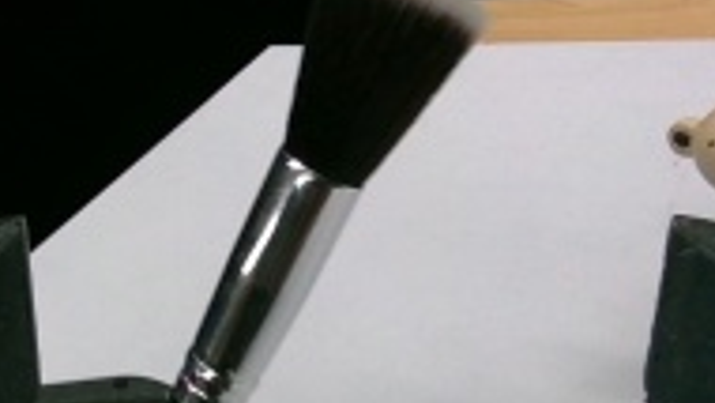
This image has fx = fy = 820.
depth from camera for the surface at (73, 261)
Answer in centimeters. Answer in a sentence.

From the viewpoint of this photo, the surface at (73, 261) is 49.2 cm away.

Estimate the distance that separates the surface at (159, 254) and the surface at (306, 122). Answer in centimeters. Answer in a sentence.

As the crow flies, the surface at (159, 254) to the surface at (306, 122) is 36.1 cm.

Is the separation between the surface at (306, 122) and the camera under 6 cm? (yes/no)

no

quick check: the surface at (306, 265) or the surface at (122, 337) closer to cam? Answer in a sentence.

Out of the surface at (306, 265) and the surface at (122, 337), closest to the camera is the surface at (306, 265).

